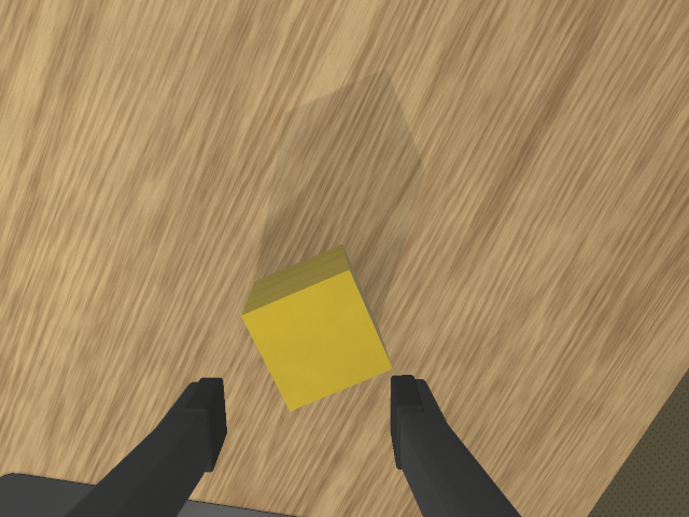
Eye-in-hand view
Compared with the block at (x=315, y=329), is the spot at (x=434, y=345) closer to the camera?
no
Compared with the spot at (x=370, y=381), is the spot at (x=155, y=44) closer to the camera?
yes
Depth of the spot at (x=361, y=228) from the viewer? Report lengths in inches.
10.6
